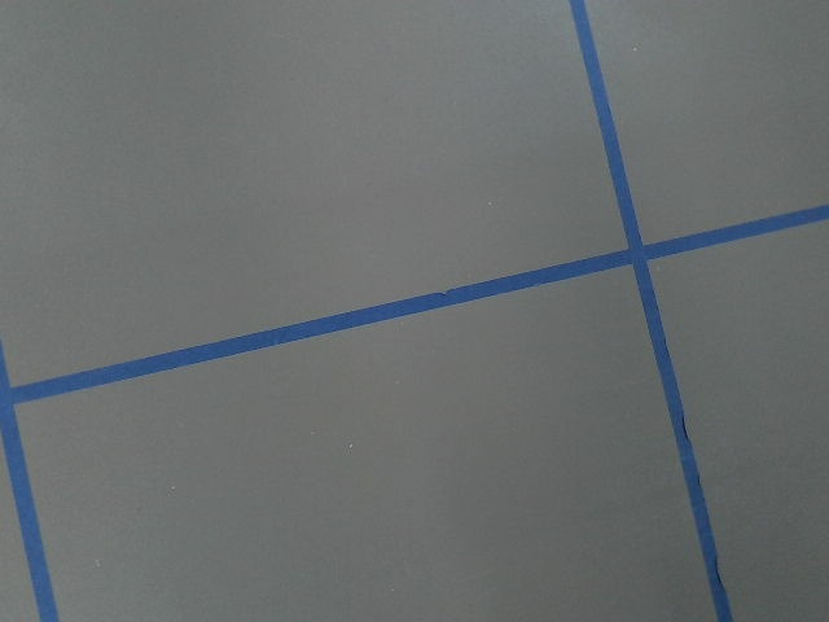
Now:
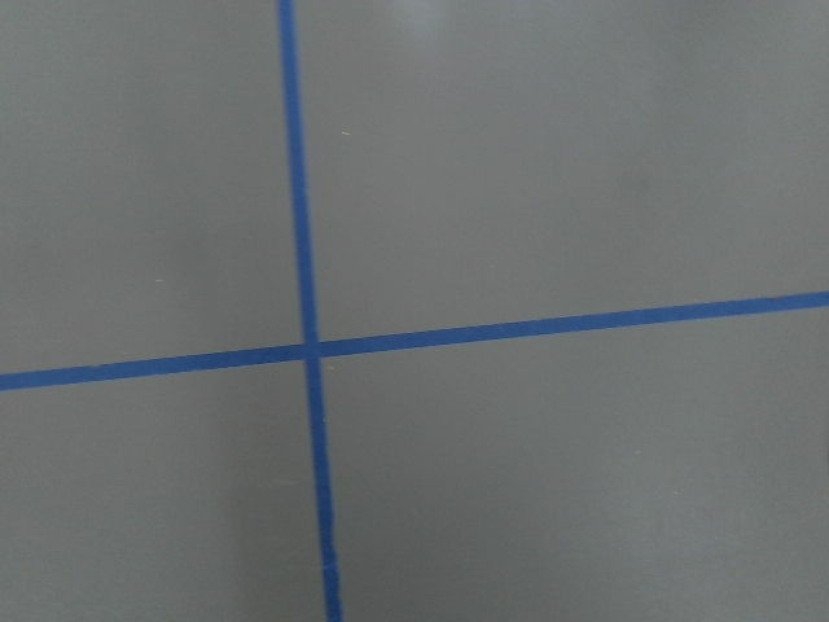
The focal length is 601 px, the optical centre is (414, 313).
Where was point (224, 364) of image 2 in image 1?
[562, 276]
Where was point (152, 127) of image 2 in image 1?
[466, 60]
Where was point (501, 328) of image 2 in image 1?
[801, 215]
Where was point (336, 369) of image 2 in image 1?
[662, 270]
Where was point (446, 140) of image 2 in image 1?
[728, 48]
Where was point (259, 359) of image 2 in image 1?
[593, 268]
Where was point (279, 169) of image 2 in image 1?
[586, 88]
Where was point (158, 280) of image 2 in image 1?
[491, 203]
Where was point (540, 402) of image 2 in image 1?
out of view
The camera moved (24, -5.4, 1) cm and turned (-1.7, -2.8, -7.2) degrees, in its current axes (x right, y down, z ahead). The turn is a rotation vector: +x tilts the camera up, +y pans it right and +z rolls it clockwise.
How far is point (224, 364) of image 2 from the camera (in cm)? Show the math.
Match in image 1: (562, 276)
Lens distortion: small
Corrected for the turn = (562, 276) rotated by (1.7, 2.8, 7.2) degrees = (598, 278)
Parallax in x = 598 - 224 = 374 px
Pixels from centre = 598 - 414 = 184 px
Depth = (focal length · move right - pixels from centre · move ahead) / parallax = (601 · 24 - 184 · 1) / 374 = (14424 - 184) / 374 = 14240 / 374 = 38.1 cm
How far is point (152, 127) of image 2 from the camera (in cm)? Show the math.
Match in image 1: (466, 60)
Lens distortion: small
Corrected for the turn = (466, 60) rotated by (1.7, 2.8, 7.2) degrees = (530, 48)
Parallax in x = 530 - 152 = 378 px
Pixels from centre = 530 - 414 = 116 px
Depth = (focal length · move right - pixels from centre · move ahead) / parallax = (601 · 24 - 116 · 1) / 378 = (14424 - 116) / 378 = 14308 / 378 = 37.9 cm
